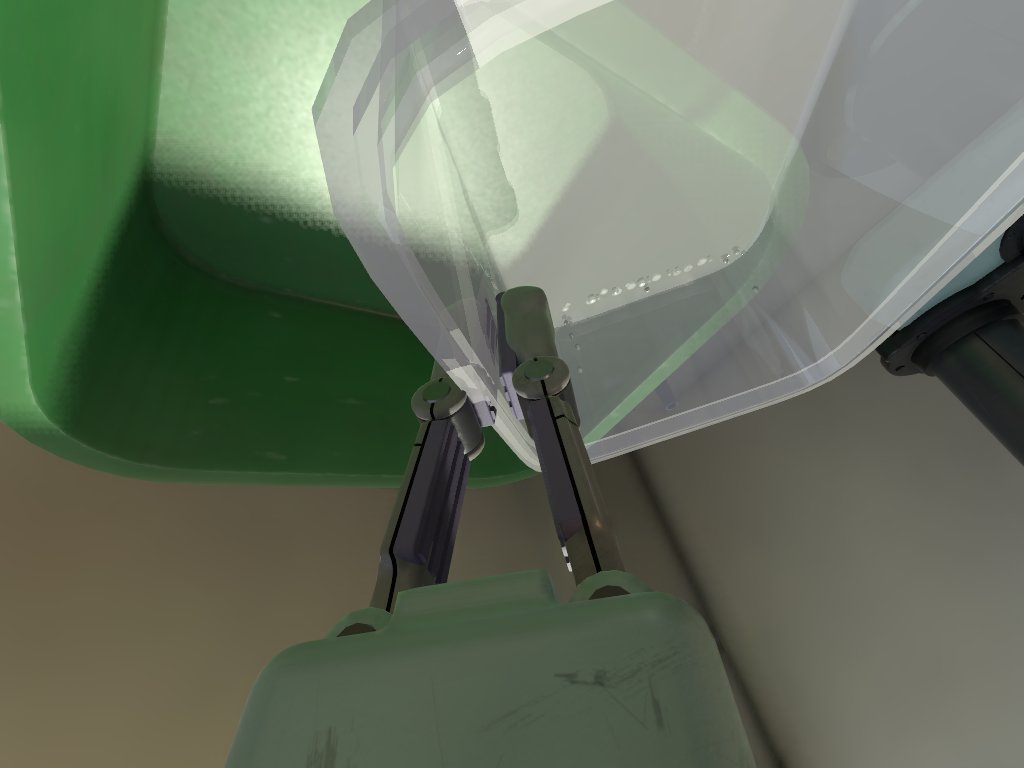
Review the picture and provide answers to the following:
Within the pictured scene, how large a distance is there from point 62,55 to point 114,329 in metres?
0.158

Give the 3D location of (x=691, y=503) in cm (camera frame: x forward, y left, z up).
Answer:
(66.9, -23.5, -15.6)

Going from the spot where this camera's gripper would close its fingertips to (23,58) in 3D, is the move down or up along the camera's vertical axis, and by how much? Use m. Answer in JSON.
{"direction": "up", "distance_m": 0.087}

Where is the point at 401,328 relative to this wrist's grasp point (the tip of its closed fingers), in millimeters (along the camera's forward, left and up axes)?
(316, 93, 40)

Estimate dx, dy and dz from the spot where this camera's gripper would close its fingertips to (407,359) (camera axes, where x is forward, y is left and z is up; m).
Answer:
(0.302, 0.084, 0.012)

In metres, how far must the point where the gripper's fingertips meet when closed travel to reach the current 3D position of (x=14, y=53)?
0.162

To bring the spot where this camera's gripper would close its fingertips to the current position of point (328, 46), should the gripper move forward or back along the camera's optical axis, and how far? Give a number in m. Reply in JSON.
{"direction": "forward", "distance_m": 0.150}

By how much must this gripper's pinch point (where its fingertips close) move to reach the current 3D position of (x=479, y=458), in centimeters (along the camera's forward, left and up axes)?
(28.8, 2.3, -6.9)

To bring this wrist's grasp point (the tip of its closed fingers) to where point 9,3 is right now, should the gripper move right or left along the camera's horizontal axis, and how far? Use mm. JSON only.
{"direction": "left", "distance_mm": 130}

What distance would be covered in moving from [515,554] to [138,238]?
42.1 centimetres

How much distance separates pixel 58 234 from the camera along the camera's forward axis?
20.8cm

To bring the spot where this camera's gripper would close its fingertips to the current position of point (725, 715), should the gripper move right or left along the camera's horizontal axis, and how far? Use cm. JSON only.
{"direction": "right", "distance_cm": 2.3}

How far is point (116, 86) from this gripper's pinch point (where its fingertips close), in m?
0.230

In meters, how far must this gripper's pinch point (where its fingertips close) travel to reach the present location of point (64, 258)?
0.215

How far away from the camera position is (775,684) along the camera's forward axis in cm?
55.4

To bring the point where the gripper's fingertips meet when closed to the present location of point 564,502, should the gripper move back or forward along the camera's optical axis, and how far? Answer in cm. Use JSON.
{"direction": "back", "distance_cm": 5.1}

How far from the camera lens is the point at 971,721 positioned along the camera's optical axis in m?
0.424

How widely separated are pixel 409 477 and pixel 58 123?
201 mm

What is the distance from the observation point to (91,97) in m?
0.203

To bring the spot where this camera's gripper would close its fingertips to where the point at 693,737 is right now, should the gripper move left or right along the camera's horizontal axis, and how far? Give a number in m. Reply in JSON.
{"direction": "right", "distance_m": 0.019}
